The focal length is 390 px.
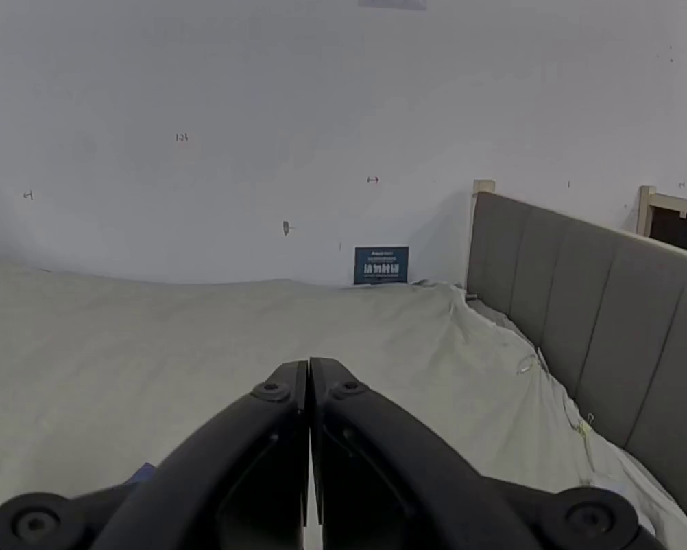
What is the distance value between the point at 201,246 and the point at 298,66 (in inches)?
25.81

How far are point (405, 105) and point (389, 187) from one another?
269 mm

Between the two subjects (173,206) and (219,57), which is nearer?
(219,57)

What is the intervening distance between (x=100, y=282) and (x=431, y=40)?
132.3cm

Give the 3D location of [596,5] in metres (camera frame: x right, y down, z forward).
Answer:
(1.021, -0.967, 1.051)

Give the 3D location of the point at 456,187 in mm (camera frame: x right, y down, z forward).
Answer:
(376, -279, 1232)

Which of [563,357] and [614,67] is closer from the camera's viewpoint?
[563,357]

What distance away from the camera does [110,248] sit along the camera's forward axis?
118.9cm

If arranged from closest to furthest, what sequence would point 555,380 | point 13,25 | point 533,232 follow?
1. point 555,380
2. point 533,232
3. point 13,25

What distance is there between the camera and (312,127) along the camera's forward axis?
1130 millimetres

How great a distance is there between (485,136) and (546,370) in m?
0.818

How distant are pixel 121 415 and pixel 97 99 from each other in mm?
1035

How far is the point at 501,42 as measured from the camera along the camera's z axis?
42.73 inches

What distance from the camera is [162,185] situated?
114.3 cm

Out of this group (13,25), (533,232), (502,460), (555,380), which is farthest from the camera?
(13,25)

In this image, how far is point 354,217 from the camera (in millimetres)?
1233

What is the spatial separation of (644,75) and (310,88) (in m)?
1.393

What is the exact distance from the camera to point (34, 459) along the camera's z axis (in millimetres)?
421

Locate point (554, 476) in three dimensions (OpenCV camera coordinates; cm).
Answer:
(29.7, 29.9, 46.8)

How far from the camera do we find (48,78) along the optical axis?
0.976 metres

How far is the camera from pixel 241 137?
1.120 meters

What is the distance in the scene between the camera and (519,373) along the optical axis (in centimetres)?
70.5

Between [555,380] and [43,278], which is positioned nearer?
[555,380]
